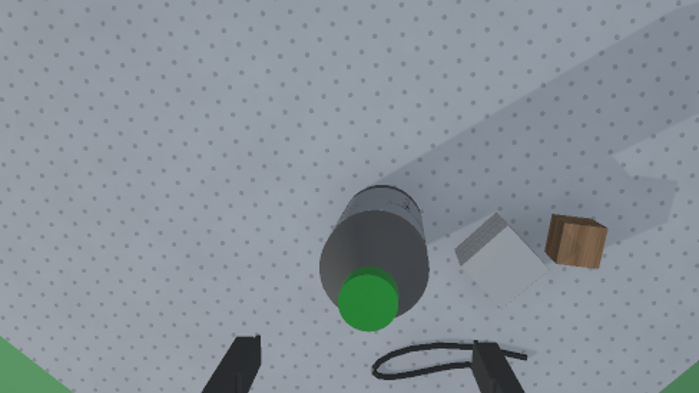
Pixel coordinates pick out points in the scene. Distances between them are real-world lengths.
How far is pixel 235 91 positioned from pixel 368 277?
0.22 m

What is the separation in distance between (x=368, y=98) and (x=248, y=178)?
0.12 metres

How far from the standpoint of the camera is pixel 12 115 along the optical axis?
1.375ft

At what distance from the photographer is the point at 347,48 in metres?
0.38

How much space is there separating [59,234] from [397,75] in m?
0.32

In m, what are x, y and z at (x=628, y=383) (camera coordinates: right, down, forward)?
(0.241, 0.161, 0.404)

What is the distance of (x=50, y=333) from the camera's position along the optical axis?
45.3 cm

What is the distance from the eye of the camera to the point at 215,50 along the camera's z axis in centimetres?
39.2

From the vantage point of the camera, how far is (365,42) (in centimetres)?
37.8

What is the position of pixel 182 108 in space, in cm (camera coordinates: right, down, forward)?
(-13.3, -7.0, 40.3)

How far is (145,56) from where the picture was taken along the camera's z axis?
1.307 ft

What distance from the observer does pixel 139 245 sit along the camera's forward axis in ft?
1.41

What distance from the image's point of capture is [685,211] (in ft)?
1.23
